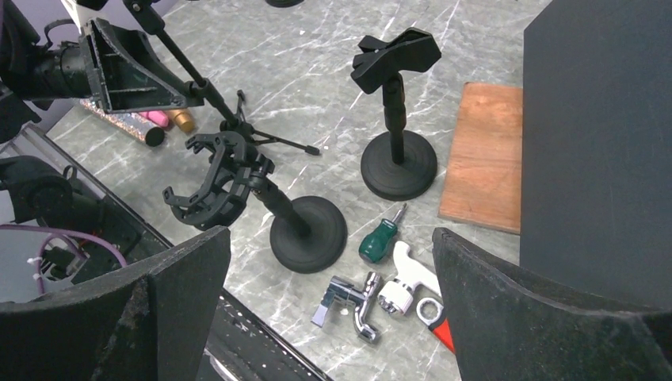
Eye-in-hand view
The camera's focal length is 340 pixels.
Q: Would swinging the camera left bring the wooden board near x=482, y=188 closer to the middle of the image?
A: no
Q: To get the wooden board near x=482, y=188 out of the picture by the longest sideways route, do I slide it left or right?
A: left
